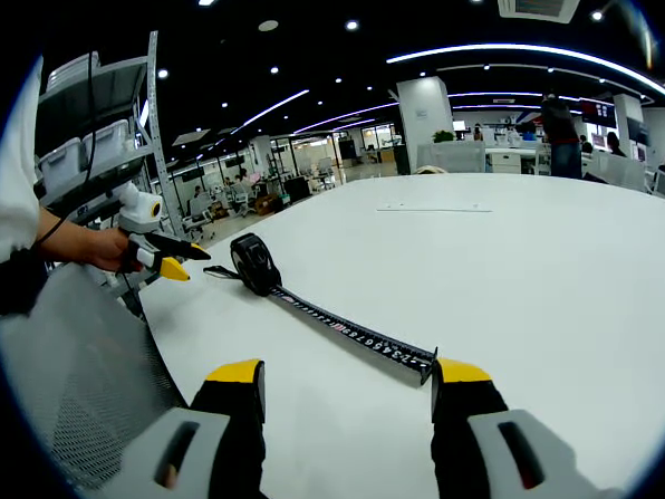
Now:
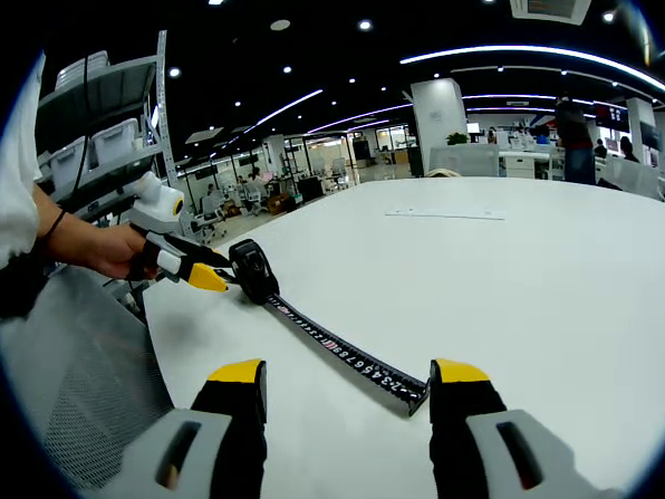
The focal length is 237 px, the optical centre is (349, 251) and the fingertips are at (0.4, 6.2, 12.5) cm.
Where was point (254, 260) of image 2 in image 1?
[258, 253]
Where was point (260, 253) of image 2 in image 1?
[263, 246]
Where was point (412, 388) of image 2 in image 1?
[422, 359]
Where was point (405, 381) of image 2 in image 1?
[414, 353]
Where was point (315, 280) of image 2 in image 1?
[315, 271]
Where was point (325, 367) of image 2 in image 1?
[333, 348]
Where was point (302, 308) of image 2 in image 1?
[307, 297]
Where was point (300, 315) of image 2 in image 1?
[306, 303]
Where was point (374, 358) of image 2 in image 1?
[383, 336]
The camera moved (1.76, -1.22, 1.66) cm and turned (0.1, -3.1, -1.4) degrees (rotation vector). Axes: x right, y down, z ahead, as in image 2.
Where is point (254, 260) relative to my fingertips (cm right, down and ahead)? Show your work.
Match in image 1: (258, 253)
Lens distortion: small
With the camera's turn undone = (258, 253) rotated by (-0.1, 3.1, 1.4) degrees = (272, 251)
Parallax in x = 272 - 254 = 18 px
Pixels from centre = 272 - 349 = -77 px
Depth = (focal length · move right - pixels from centre · move ahead) / parallax = (237 · 1.76 - (-77) · 1.66) / 18 = (417.12 - (-127.82)) / 18 = 544.94 / 18 = 30.3 cm
Right of the camera ≈ -12.9 cm
Down from the camera ≈ 1.2 cm
From the fingertips = (right, down, depth) - fingertips = (-12.9, 1.2, 30.3) - (0.4, 6.2, 12.5) = (-13.3, -5.0, 17.8) cm
Would the fingertips close on that exact spot? no
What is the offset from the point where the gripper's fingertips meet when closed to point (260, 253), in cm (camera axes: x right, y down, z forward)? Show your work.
Match in image 1: (263, 246)
Lens distortion: small
With the camera's turn undone = (263, 246) rotated by (-0.1, 3.1, 1.4) degrees = (277, 245)
Parallax in x = 277 - 260 = 17 px
Pixels from centre = 277 - 349 = -72 px
Depth = (focal length · move right - pixels from centre · move ahead) / parallax = (237 · 1.76 - (-72) · 1.66) / 17 = (417.12 - (-119.52)) / 17 = 536.64 / 17 = 31.6 cm
Right of the camera ≈ -12.6 cm
Down from the camera ≈ 0.3 cm
From the fingertips = (right, down, depth) - fingertips = (-12.6, 0.3, 31.6) - (0.4, 6.2, 12.5) = (-13.0, -5.9, 19.1) cm
Would the fingertips close on that exact spot? no
